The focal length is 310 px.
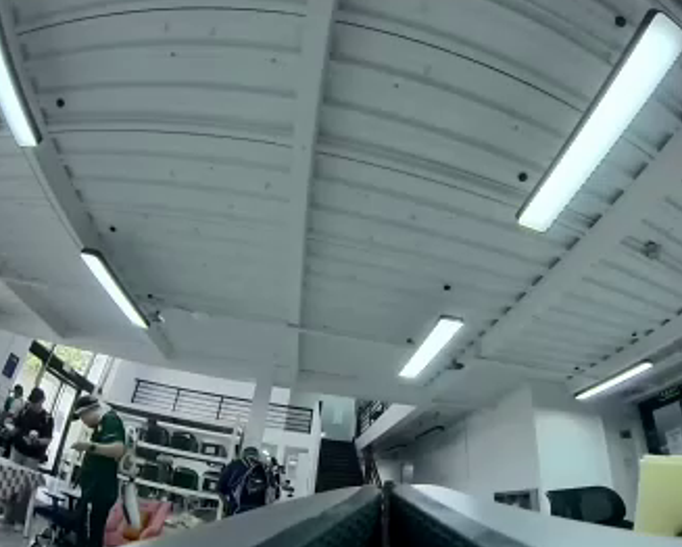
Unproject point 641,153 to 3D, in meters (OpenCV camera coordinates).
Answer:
(1.692, -0.794, 1.343)

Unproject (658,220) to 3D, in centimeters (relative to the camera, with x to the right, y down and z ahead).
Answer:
(219.3, -49.3, 160.2)

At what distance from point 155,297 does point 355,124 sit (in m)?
2.761

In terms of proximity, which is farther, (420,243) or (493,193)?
(420,243)

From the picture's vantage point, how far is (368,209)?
205.9cm

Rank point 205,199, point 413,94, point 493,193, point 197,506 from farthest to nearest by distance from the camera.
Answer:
1. point 197,506
2. point 205,199
3. point 493,193
4. point 413,94

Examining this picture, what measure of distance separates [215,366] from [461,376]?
332.9 centimetres

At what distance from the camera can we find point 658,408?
10.553 feet

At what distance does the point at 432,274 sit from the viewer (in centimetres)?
244.1

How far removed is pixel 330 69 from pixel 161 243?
192.0cm

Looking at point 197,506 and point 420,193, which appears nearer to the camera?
point 420,193

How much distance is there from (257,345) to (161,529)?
226.0cm

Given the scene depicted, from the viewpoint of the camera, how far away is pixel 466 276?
2.398 metres

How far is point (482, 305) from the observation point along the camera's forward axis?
2.657 meters

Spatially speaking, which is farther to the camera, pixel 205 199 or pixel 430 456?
pixel 430 456

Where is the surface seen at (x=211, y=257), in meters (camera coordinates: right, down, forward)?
(-1.084, -0.150, 2.611)

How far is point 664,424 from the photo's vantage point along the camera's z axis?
3.007m

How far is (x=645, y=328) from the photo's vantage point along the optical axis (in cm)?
249.8

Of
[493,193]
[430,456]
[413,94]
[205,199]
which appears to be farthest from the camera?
[430,456]

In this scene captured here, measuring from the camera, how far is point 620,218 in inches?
61.89

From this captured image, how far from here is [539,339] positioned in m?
2.939

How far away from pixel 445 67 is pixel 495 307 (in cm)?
205.1

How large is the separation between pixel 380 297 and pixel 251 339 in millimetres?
1758
